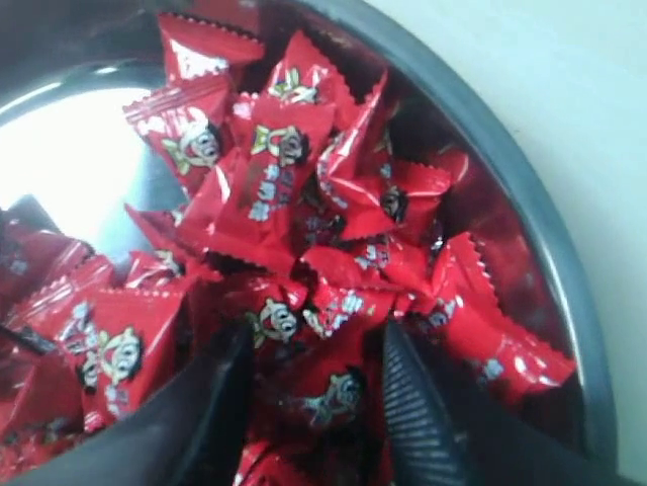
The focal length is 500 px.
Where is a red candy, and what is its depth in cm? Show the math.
Location: (180, 118)
Endpoints: (158, 152), (231, 90)
Size in the image = √((231 − 158)² + (152 − 90)²) = 96 px
Real size ≈ 2.6 cm
Distance from the camera = focal length × real size / size in the image = 500 × 2.6 / 96 = 13.5 cm
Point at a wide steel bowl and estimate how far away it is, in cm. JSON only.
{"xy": [71, 152], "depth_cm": 15.6}
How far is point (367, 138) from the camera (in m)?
0.122
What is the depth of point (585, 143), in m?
0.153
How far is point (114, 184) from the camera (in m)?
0.155
